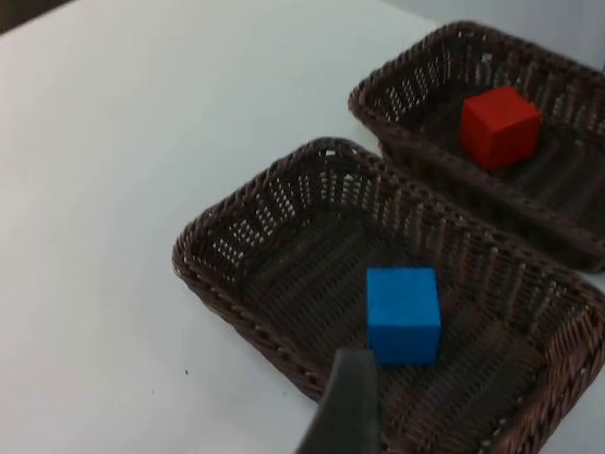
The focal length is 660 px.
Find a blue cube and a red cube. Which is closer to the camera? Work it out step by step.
Blue cube: pixel (402, 295), depth ≈ 46.4 cm
Red cube: pixel (501, 123), depth ≈ 57.6 cm
Comparison: 46.4 < 57.6
Answer: blue cube
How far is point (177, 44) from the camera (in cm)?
81.1
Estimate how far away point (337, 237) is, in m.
0.570
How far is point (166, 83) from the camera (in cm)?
75.7
